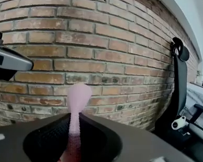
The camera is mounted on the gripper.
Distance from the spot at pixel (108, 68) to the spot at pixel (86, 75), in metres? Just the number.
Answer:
0.116
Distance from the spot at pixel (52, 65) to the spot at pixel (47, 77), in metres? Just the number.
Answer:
0.059
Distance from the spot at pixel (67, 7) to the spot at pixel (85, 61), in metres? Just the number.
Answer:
0.265
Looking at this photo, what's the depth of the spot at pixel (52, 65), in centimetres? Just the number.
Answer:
28.1
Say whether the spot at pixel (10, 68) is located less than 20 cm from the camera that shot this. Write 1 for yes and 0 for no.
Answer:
1
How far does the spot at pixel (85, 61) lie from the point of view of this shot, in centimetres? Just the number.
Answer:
33.9
